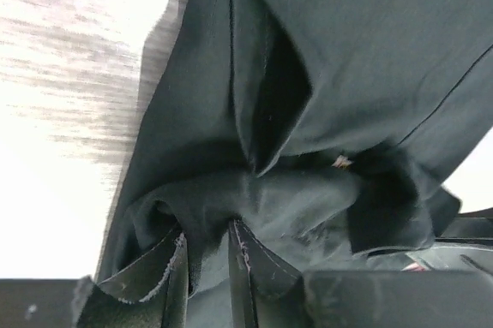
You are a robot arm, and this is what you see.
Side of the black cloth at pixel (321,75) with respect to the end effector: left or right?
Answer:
right
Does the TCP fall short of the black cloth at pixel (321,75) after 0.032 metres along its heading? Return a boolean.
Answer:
true
